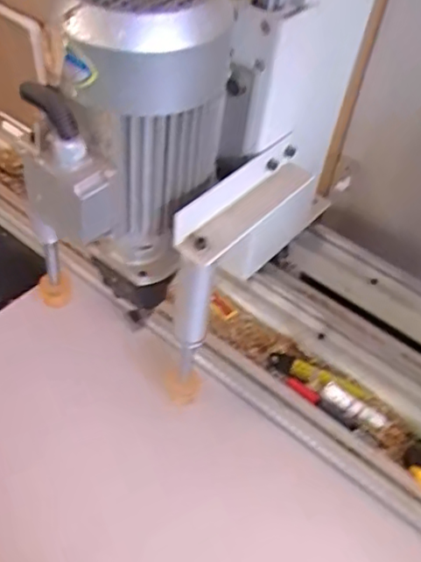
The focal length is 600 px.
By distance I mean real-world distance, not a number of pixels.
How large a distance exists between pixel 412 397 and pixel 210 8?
555 mm

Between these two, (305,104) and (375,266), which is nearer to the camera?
(305,104)

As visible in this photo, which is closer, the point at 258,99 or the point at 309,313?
the point at 258,99

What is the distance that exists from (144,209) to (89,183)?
0.07 meters

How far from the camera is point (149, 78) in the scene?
18.24 inches

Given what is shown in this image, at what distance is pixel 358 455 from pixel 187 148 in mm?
417

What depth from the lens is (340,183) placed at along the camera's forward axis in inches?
40.78

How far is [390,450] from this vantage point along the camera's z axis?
0.73m

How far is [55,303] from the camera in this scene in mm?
795

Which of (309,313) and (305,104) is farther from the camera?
(309,313)

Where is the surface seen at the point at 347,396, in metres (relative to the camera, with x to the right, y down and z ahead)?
(0.174, 0.148, 0.774)

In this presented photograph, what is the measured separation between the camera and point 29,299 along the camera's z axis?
0.81 metres

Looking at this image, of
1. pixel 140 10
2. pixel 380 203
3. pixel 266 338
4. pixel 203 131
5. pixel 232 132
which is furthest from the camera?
pixel 380 203

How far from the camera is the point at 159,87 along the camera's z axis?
0.48m

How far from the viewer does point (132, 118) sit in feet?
1.59

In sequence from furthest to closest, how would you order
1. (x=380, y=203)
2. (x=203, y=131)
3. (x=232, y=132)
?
(x=380, y=203)
(x=232, y=132)
(x=203, y=131)

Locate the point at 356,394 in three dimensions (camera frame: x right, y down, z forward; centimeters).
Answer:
(18.8, 14.7, 78.4)

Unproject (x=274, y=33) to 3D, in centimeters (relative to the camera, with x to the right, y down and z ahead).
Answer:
(5.5, -21.5, 53.3)

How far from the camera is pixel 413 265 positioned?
3.509 feet

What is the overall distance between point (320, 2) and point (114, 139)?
0.24 meters

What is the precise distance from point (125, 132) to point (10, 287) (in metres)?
0.44

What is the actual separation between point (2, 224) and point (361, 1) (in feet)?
2.05

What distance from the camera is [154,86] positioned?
474 millimetres
